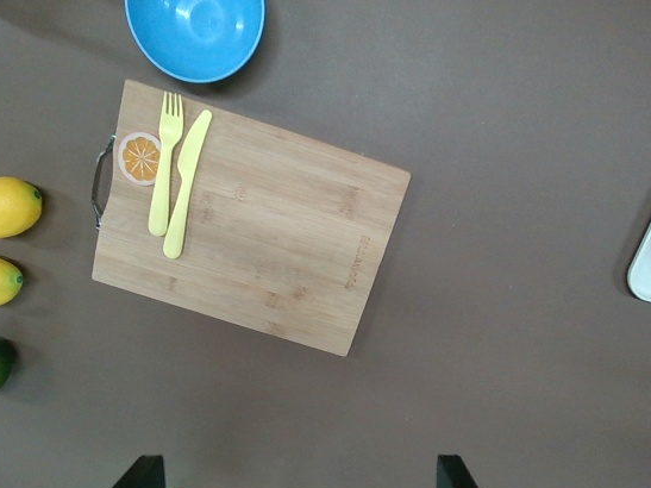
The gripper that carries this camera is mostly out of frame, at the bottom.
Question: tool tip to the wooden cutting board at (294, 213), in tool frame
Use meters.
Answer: left: 0.033; up: 0.119; forward: 0.383

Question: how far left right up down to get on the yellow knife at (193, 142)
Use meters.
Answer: left: 0.144; up: 0.196

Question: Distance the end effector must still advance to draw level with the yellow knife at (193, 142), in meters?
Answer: 0.365

